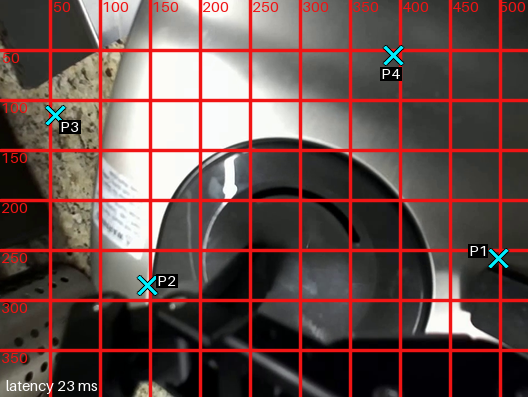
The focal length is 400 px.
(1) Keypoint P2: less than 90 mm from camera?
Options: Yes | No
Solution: No
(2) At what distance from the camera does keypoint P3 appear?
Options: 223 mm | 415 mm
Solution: 415 mm
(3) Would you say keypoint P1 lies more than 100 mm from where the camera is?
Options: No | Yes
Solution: Yes
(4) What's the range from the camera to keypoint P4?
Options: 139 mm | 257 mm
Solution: 139 mm
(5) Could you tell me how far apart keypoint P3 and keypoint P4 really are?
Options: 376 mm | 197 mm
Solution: 376 mm
